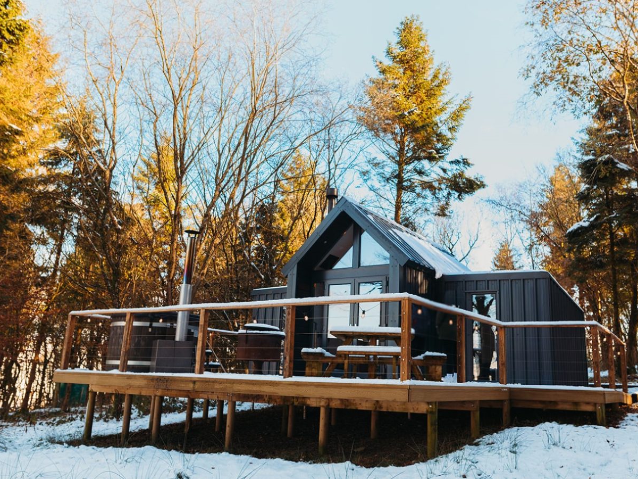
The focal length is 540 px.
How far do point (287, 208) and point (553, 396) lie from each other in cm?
1350

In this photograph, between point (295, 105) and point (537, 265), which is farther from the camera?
point (537, 265)

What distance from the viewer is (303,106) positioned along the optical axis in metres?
13.3

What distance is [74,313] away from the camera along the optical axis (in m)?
9.42

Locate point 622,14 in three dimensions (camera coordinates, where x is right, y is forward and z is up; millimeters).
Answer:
(6277, 10754, 4657)

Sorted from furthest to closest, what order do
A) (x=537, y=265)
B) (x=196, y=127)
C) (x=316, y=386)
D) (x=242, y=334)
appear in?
(x=537, y=265) > (x=196, y=127) > (x=242, y=334) > (x=316, y=386)

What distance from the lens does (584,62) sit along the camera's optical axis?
12163mm

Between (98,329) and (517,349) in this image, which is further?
(98,329)

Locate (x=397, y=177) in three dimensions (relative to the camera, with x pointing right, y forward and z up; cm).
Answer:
(292, 1990, 230)

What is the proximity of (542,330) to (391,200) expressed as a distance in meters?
11.0

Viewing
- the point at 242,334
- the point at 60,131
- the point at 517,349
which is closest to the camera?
the point at 242,334

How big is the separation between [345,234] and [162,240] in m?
8.26

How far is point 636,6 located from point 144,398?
1477cm

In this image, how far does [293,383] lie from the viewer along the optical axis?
21.9 ft

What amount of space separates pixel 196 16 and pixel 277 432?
29.5 feet

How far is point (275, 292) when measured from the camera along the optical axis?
13.2 meters

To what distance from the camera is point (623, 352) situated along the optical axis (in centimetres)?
894

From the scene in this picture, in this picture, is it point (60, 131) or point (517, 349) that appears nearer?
point (517, 349)

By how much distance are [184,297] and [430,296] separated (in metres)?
4.91

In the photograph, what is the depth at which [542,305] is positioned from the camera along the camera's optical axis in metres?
10.1

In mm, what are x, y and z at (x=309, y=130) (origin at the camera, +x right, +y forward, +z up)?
(-244, 13930, 2801)

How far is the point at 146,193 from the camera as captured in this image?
55.1 feet

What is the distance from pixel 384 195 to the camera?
67.4ft
